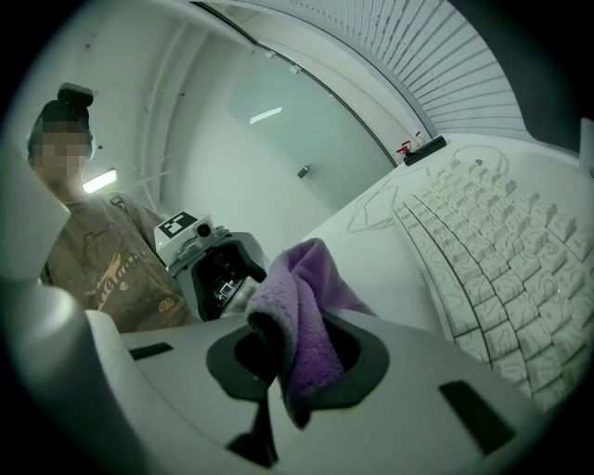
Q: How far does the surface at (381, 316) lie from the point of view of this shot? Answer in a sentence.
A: In camera coordinates, the surface at (381, 316) has a depth of 122 mm.
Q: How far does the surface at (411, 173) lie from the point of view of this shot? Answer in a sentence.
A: In camera coordinates, the surface at (411, 173) has a depth of 260 mm.
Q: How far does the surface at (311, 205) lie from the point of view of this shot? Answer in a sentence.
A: In camera coordinates, the surface at (311, 205) has a depth of 1840 mm.
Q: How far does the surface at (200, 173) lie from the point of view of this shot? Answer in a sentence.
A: In camera coordinates, the surface at (200, 173) has a depth of 2190 mm.
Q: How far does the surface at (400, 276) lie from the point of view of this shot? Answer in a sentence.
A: In camera coordinates, the surface at (400, 276) has a depth of 139 mm.
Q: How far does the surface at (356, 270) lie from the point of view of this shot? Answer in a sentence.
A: In camera coordinates, the surface at (356, 270) has a depth of 211 mm.
